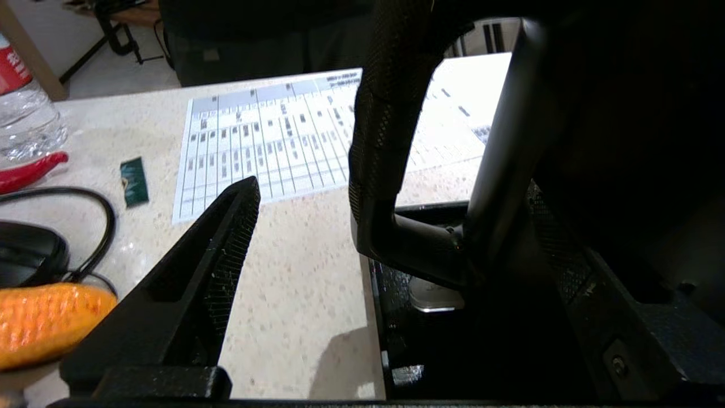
[request] camera to the printed sheet at (272, 141) distance pls
Reply in plain English.
[reply] Measured from the camera, the printed sheet at (272, 141) is 0.354 m away.
[request] Length of the straight line joining the printed sheet at (272, 141) and point (67, 285)? Reply in plain English.
[reply] Between the printed sheet at (272, 141) and point (67, 285), the distance is 0.201 m.
[request] Let me know the depth of point (51, 45). Reply in plain English.
[reply] The distance between the lens and point (51, 45) is 2.232 m.
[request] how far away is point (675, 307) from the camera in this shot
Reply in plain English.
[reply] From the viewpoint of this photo, point (675, 307) is 0.072 m away.
[request] Estimate the true distance between point (612, 118) and point (127, 276). Reply in plain English.
[reply] The actual distance between point (612, 118) and point (127, 276) is close to 0.272 m.
[request] Given point (612, 118) and point (127, 276), return the one farther from the camera. Reply in plain English.
[reply] Comparing point (612, 118) with point (127, 276), the object at greater depth is point (127, 276).
[request] Based on this photo, what's the distance between point (51, 45) and point (694, 324)? Reply in plain English.
[reply] The segment joining point (51, 45) and point (694, 324) has a length of 3.089 m.
